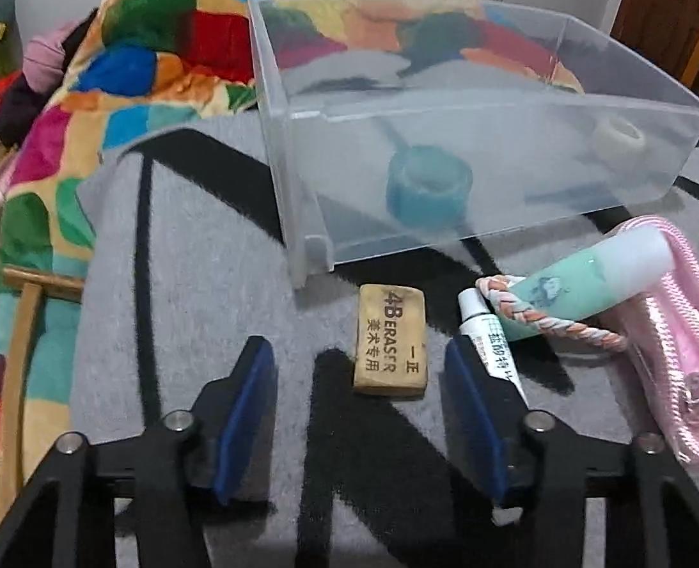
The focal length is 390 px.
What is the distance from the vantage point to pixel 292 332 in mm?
143

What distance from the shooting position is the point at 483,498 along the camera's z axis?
10.7cm

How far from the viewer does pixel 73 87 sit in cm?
41.0

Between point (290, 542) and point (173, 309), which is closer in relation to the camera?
point (290, 542)

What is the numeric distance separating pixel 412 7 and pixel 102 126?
38.3 centimetres

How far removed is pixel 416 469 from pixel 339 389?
0.123 ft

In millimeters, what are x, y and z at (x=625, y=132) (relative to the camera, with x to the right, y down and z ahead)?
(125, -65, 135)

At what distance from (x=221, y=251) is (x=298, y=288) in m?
0.039

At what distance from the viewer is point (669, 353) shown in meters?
0.103

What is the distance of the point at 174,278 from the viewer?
0.504ft

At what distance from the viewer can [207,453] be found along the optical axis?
2.82 inches

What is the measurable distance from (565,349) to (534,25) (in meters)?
0.248

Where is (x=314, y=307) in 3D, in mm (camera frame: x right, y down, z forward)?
(-13, 9, 150)

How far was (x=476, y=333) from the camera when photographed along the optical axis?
12.9 cm

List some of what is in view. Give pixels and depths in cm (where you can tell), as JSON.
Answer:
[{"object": "tan eraser", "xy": [391, 341], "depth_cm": 13.0}, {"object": "clear plastic bin", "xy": [489, 165]}, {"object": "white tape roll", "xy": [620, 140], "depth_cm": 13.9}, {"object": "blue tape roll", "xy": [428, 188], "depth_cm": 13.5}, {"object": "bagged pink rope", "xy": [694, 357]}, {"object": "white tube", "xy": [489, 338], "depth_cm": 12.7}]

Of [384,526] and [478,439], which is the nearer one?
[478,439]

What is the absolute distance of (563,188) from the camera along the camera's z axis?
15.8cm
